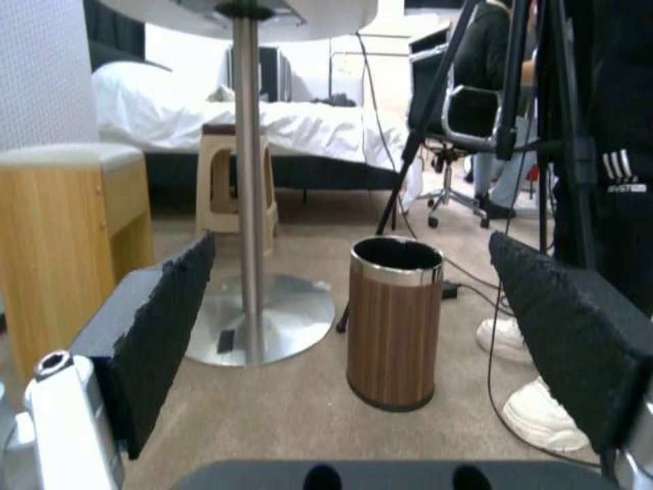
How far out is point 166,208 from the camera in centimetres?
208.5

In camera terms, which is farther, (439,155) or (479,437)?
(439,155)

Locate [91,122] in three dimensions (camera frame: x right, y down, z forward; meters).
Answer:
(-0.974, -0.381, 1.350)

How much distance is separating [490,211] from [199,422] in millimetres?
2115

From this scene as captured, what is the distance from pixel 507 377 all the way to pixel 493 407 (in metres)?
0.121

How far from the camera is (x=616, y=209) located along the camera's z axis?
61.9 cm

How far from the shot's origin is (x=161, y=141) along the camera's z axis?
1952 millimetres

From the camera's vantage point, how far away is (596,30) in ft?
1.907

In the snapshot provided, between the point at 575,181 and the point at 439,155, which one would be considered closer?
the point at 575,181

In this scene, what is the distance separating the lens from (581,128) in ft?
1.993

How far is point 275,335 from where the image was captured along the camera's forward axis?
3.424ft

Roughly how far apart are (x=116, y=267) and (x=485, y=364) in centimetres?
112.9

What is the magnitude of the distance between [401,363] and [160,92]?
1.892 meters

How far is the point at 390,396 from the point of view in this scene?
2.601 feet

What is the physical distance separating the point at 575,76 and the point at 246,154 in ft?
2.746

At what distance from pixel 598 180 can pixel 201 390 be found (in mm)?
964

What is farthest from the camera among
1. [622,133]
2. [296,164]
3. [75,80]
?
[296,164]

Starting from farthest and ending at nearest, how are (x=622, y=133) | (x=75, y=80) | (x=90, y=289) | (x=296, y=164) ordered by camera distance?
(x=296, y=164) > (x=75, y=80) > (x=90, y=289) > (x=622, y=133)

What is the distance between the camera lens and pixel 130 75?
6.301 ft

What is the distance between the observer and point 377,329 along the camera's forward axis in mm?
756

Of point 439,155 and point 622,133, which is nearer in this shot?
point 622,133

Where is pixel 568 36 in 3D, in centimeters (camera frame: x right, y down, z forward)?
(43.9, -28.4, 59.0)

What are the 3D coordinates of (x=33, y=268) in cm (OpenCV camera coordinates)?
(-70.7, 4.3, 78.6)
